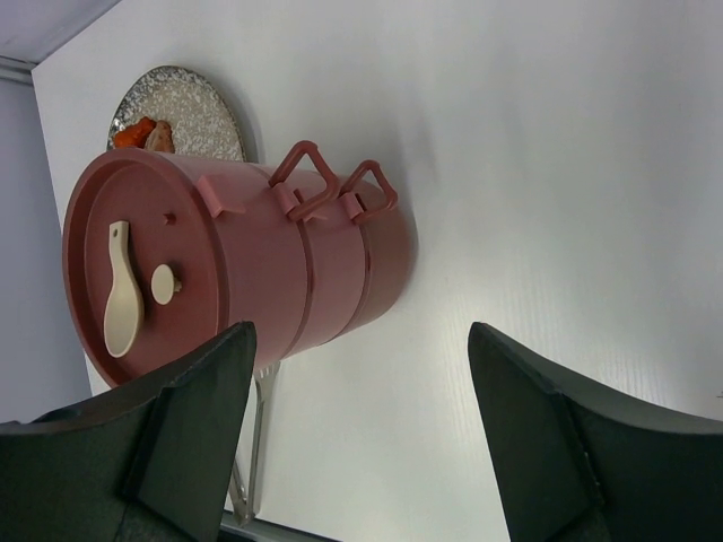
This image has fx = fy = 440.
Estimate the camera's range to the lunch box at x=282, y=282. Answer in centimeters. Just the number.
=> 24.5
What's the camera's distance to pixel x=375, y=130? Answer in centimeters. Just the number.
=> 41.3
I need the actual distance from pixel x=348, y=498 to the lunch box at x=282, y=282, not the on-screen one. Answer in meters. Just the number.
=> 0.343
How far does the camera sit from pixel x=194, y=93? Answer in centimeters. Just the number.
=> 51.6
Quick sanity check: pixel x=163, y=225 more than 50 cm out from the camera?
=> no
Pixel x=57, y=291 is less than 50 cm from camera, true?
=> no
